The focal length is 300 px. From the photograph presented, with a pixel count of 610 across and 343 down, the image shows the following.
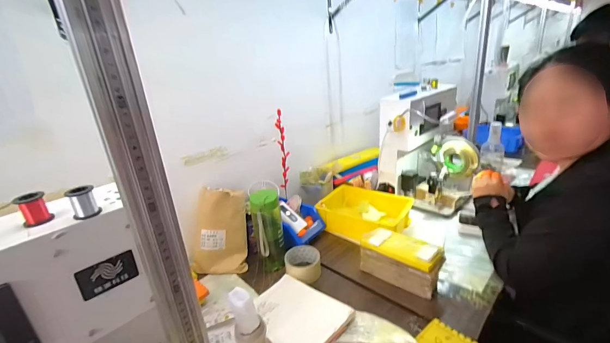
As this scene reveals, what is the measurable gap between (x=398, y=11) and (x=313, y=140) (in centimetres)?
71.7

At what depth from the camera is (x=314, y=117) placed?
100.4 centimetres

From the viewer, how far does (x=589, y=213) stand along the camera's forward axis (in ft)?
2.027

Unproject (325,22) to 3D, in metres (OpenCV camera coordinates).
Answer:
(0.066, -0.478, 0.976)

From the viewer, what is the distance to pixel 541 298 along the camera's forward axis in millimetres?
675

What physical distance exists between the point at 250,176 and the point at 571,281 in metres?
0.782

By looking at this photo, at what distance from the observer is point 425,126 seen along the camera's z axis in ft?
3.099

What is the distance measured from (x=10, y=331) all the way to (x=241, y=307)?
230mm

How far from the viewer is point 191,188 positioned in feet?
2.539

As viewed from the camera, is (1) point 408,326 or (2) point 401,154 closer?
(1) point 408,326

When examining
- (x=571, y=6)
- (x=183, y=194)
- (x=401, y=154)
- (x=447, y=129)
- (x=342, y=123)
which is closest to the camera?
(x=183, y=194)

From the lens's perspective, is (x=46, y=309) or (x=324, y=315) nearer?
(x=46, y=309)

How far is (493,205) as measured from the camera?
76.6 centimetres

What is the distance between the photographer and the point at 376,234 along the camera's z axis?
26.93 inches

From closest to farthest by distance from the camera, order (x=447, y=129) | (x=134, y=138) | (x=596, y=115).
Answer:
(x=134, y=138) < (x=596, y=115) < (x=447, y=129)

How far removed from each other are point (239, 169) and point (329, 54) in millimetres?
498

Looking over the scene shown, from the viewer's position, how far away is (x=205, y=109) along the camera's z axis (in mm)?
736

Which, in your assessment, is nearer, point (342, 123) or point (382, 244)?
point (382, 244)

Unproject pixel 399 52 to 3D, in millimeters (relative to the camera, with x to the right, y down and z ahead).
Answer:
(422, -532, 1359)

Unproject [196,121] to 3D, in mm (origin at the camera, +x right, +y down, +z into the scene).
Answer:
(-260, -120, 732)

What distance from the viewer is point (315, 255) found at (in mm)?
757

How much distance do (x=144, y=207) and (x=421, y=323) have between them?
0.582m

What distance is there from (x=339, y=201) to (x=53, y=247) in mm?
745
